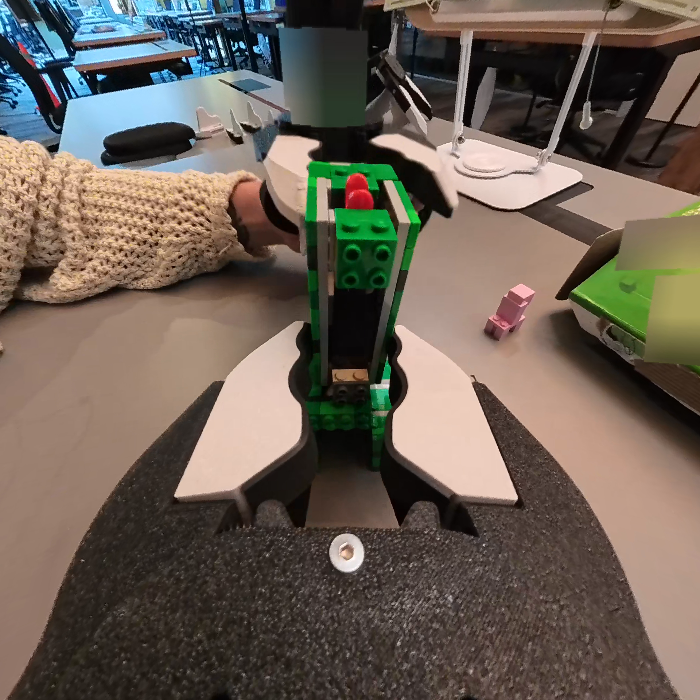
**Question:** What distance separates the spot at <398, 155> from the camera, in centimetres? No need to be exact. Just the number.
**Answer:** 16

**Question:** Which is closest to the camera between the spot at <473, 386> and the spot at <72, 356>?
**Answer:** spot at <473, 386>

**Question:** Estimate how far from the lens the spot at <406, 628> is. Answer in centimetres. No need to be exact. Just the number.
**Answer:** 4

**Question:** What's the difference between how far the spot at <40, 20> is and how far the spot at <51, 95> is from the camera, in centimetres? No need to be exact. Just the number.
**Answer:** 60

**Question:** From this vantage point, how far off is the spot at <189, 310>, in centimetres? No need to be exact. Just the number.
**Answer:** 29

